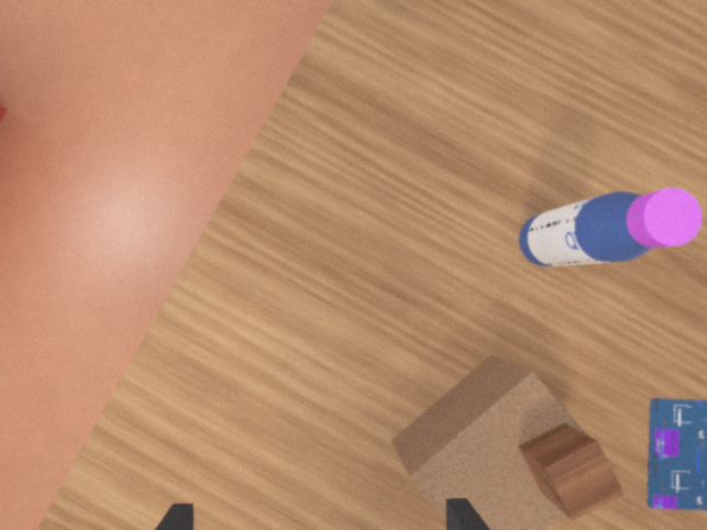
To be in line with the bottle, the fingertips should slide 6.6 inches right.
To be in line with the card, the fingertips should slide 11.4 inches right.
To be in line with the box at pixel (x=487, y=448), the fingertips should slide 4.3 inches right.
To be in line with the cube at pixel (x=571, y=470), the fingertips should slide 5.7 inches right.
